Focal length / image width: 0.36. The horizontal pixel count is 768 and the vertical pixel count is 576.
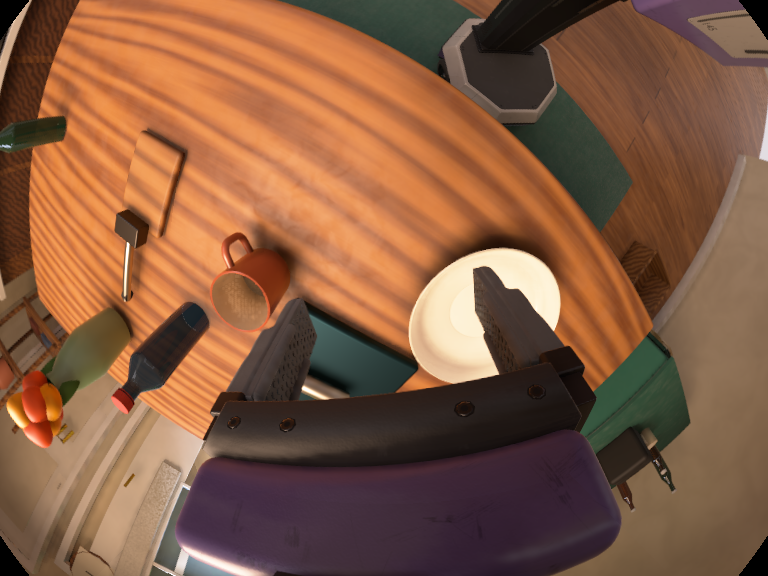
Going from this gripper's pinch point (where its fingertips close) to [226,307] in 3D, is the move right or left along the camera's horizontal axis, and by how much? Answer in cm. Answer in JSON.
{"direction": "left", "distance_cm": 22.5}

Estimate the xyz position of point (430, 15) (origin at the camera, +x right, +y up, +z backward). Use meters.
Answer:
(0.215, 1.257, -0.812)

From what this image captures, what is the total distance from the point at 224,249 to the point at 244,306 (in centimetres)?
10.8

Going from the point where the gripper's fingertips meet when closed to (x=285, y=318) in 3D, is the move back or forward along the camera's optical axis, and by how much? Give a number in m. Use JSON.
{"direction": "back", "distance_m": 0.020}

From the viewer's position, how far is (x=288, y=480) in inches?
1.79

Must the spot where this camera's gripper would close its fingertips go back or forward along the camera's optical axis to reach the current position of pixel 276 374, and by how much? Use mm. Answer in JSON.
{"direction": "back", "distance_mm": 48}

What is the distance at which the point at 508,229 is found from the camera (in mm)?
367

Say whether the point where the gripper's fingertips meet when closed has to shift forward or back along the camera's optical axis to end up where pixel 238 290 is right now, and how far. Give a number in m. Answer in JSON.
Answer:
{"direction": "forward", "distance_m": 0.228}

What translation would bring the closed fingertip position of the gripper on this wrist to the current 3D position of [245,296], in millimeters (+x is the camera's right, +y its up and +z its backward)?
(-218, -4, -237)

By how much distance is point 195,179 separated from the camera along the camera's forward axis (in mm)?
332

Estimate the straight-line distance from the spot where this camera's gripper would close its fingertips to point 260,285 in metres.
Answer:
0.216

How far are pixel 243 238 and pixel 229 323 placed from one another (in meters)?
0.119

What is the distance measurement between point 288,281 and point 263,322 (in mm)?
79

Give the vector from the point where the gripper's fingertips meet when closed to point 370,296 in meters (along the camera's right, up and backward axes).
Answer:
(-0.024, -0.003, -0.265)

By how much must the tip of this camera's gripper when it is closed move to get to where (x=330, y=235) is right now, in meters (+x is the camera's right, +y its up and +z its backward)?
(-0.078, 0.083, -0.223)

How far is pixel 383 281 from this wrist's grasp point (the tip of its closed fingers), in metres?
0.254

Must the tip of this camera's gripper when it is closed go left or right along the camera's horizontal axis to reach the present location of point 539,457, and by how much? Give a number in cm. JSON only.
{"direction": "right", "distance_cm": 2.6}

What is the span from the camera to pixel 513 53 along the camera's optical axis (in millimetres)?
713

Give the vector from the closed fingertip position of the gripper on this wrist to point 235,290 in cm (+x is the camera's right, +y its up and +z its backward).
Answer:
(-22.7, 0.6, -22.1)

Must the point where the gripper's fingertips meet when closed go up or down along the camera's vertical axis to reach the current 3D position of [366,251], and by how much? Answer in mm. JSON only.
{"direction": "up", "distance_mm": 61}
